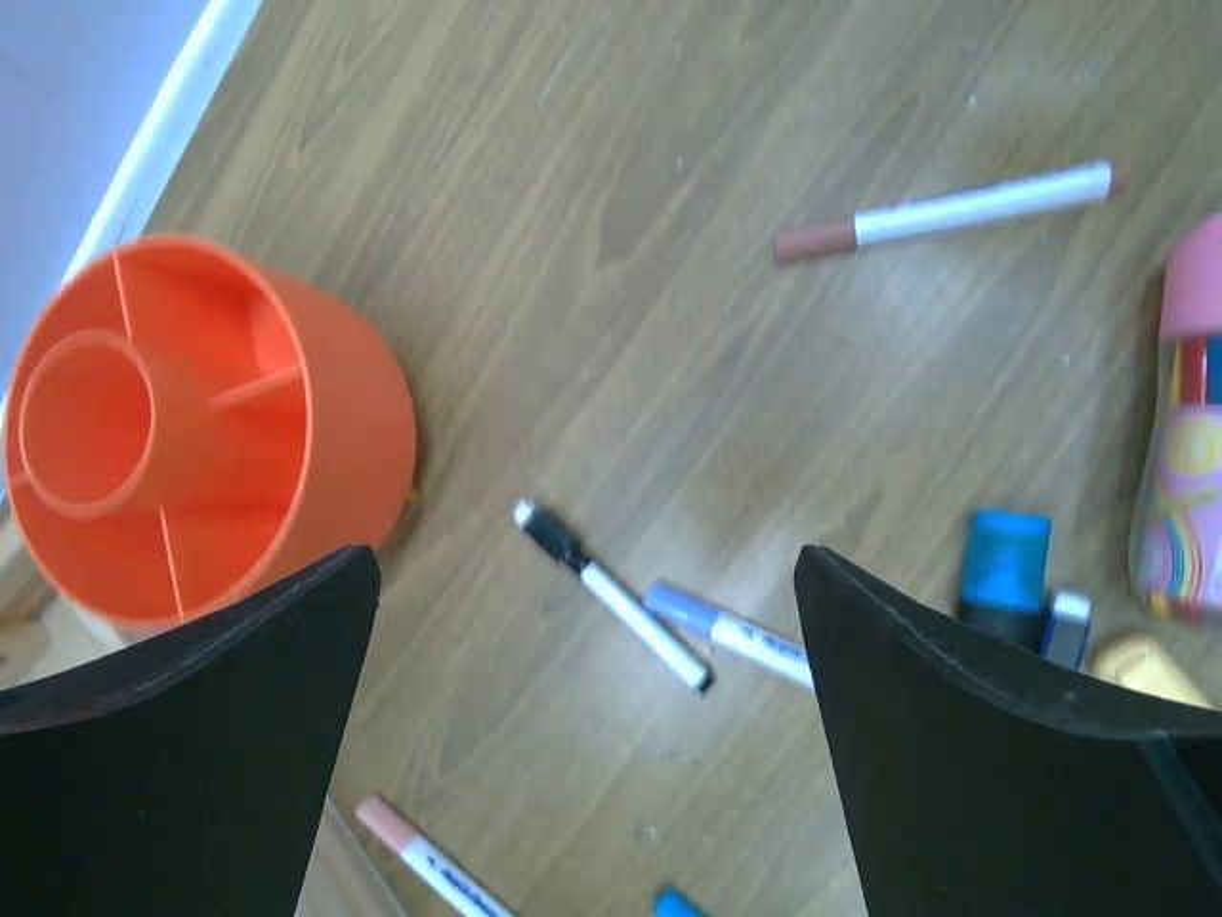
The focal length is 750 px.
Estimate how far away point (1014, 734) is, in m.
0.068
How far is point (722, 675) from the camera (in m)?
0.313
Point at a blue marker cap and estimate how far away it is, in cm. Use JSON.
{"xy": [1007, 543], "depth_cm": 26.5}
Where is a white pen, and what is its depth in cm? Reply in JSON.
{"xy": [541, 524], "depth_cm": 32.2}
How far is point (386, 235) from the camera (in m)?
0.359
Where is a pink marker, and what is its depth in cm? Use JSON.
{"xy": [1093, 182], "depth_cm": 26.2}
